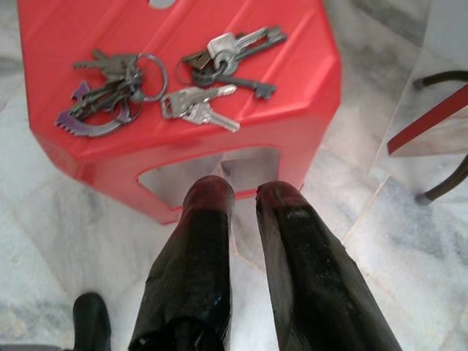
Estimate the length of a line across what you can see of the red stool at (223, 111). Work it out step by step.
Actual size ≈ 25.9 cm
Edge pixels: (28, 111), (334, 111)
Size in the image = 334 - 28 = 306 px
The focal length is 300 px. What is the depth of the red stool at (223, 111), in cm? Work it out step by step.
Depth = focal length * actual size / size in the image = 300 * 25.9 / 306 = 25.4 cm
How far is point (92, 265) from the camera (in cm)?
66.8
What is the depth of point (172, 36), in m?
0.249
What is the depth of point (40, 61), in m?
0.254
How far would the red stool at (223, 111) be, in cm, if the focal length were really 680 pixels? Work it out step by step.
Depth = focal length * actual size / size in the image = 680 * 25.9 / 306 = 57.6 cm
